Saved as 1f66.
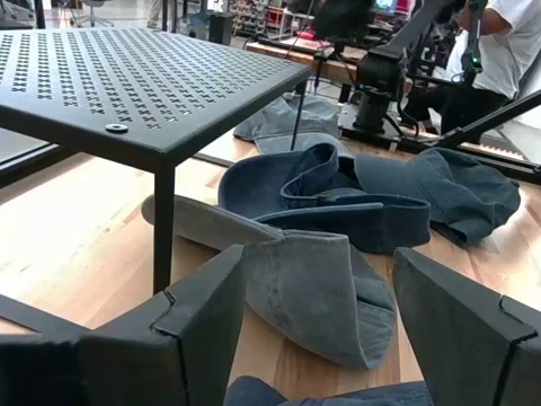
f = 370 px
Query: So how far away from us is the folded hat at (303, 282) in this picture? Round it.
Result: 25 cm
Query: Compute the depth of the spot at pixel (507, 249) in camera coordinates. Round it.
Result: 45 cm
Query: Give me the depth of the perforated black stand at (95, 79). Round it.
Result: 25 cm
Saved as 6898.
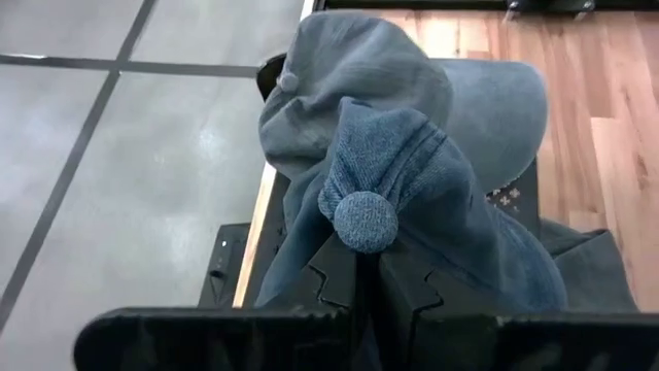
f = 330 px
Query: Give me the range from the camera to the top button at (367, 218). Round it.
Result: 9 cm
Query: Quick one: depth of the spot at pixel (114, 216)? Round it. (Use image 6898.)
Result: 144 cm
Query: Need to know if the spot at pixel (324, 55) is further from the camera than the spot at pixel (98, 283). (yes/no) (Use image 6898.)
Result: no
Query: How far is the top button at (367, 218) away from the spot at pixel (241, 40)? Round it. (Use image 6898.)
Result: 192 cm
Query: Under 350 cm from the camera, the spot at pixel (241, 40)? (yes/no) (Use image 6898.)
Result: yes
